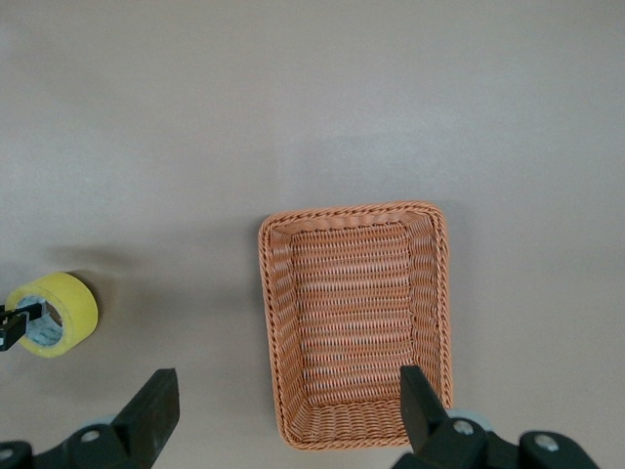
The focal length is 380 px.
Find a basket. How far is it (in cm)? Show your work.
Position in the image: (354, 276)
Edges: (349, 207), (369, 446)
Size in pixels = sqrt((369 - 349)^2 + (446 - 207)^2) = 240 px
Physical size: about 33.8 cm
Depth = focal length * physical size / size in pixels = 380 * 33.8 / 240 = 53.5 cm
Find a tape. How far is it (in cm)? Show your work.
Position in the image: (68, 321)
Edges: (40, 279), (68, 349)
Size in pixels = sqrt((68 - 40)^2 + (349 - 279)^2) = 75 px
Physical size: about 10.4 cm
Depth = focal length * physical size / size in pixels = 380 * 10.4 / 75 = 52.7 cm
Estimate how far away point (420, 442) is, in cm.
11.8
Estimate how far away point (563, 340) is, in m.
0.56
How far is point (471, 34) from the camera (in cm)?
50.5
